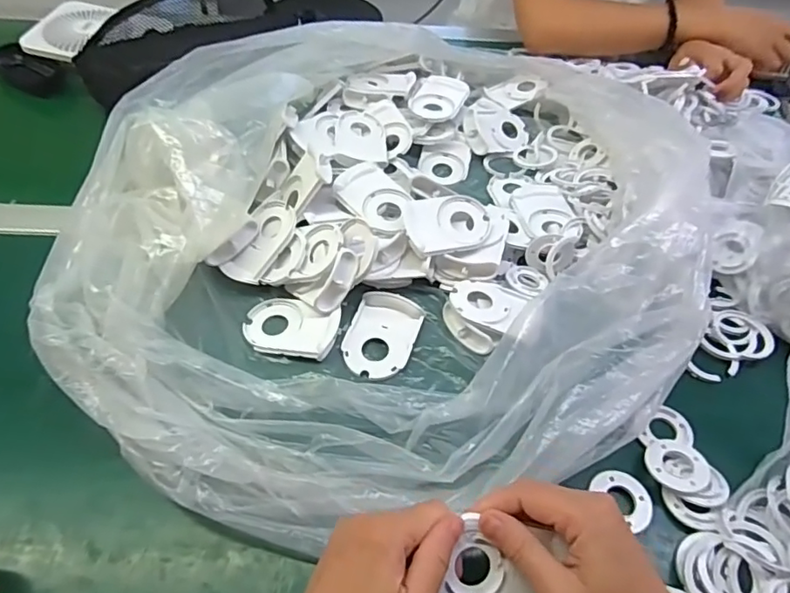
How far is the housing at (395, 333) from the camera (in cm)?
49.0
